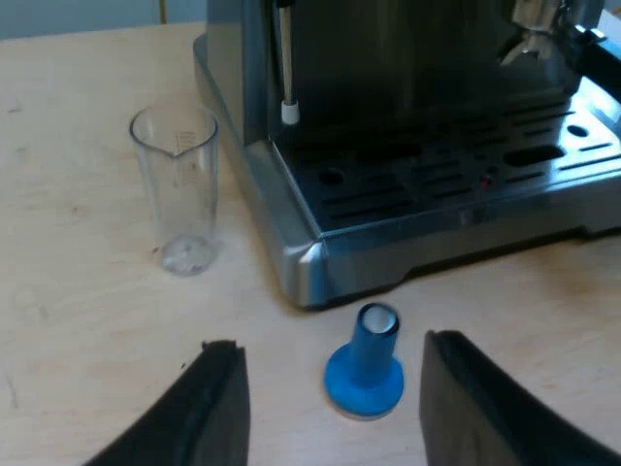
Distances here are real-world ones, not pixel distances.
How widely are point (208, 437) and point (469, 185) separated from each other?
37.5 centimetres

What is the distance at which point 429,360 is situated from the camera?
11.2cm

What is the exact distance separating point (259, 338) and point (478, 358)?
0.995 feet

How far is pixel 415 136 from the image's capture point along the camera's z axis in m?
0.471

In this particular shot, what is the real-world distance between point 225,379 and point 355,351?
244 mm

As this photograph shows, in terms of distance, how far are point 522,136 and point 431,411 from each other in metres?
0.415

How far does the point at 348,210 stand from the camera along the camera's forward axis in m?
0.405

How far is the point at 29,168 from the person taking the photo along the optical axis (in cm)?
49.3

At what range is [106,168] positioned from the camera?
502 millimetres

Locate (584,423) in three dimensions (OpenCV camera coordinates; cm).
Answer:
(16.6, 11.0, 37.1)

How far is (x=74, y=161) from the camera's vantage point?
503 mm

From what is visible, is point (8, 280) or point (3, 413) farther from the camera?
point (8, 280)

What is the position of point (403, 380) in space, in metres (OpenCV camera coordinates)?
(0.053, 0.083, 0.370)

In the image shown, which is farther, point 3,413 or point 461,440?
point 3,413

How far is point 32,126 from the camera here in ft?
1.747

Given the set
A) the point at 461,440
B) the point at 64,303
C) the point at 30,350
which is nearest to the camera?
the point at 461,440

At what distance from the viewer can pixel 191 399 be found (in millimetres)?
91
